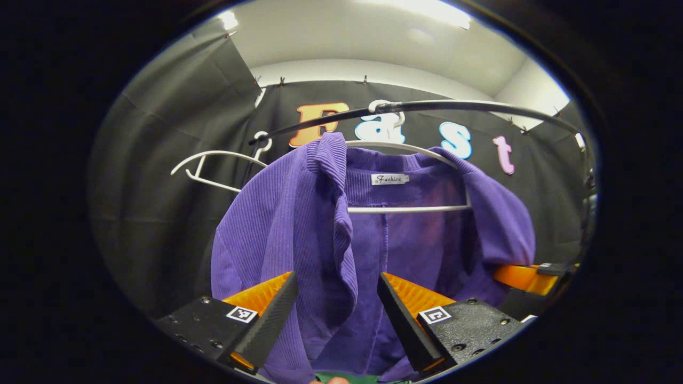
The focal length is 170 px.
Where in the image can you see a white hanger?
[407, 209]

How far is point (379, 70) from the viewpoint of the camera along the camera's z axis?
92.8 centimetres

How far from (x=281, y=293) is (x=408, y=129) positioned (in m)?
0.912

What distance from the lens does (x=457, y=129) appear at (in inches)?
27.49

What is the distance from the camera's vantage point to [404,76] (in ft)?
2.947

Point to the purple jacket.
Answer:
(299, 224)

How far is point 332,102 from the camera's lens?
2.814 feet

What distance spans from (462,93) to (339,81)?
2.853ft

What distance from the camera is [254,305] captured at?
7.4 centimetres

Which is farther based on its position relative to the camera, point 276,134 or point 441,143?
point 441,143

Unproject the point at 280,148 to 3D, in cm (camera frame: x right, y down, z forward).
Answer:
(-31.9, -27.5, 83.2)

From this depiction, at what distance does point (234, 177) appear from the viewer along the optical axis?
0.784 meters

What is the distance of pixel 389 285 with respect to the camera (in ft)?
0.377

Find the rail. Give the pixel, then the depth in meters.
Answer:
(454,105), 0.176 meters

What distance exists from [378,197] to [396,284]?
0.135 metres

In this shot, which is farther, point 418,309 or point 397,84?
point 397,84

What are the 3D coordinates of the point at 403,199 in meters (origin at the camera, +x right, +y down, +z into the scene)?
(0.086, 0.008, 0.226)

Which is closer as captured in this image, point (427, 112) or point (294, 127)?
point (294, 127)

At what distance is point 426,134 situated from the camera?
2.503 ft

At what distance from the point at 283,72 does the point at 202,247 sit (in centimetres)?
141.2
